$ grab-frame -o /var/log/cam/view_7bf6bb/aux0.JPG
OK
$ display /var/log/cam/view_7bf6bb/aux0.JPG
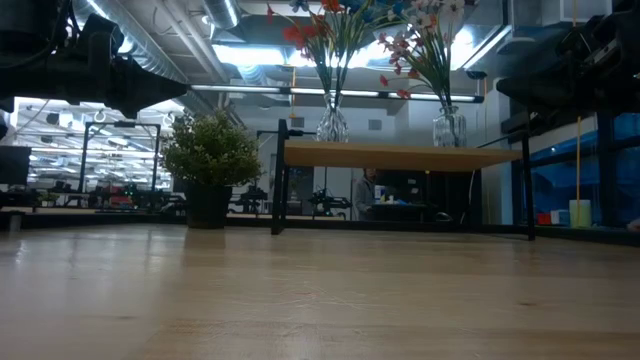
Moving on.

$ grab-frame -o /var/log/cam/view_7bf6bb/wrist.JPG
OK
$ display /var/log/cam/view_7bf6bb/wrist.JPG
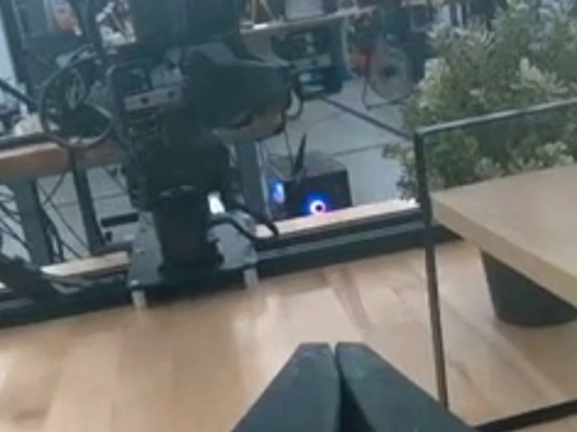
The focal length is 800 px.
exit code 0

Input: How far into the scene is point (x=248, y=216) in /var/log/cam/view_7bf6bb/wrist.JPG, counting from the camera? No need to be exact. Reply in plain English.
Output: About 0.80 m from the camera.
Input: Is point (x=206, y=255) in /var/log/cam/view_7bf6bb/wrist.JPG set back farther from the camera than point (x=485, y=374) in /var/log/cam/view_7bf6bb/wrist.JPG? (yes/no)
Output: yes
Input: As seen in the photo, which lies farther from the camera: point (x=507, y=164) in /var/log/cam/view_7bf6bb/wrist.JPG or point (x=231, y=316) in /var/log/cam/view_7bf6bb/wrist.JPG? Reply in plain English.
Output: It would be point (x=231, y=316) in /var/log/cam/view_7bf6bb/wrist.JPG.
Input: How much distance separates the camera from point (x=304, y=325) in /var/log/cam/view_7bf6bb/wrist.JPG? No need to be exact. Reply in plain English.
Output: Looks like 0.64 m.
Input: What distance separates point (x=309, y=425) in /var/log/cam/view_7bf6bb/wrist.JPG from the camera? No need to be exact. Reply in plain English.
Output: Roughly 0.08 m from the viewpoint.
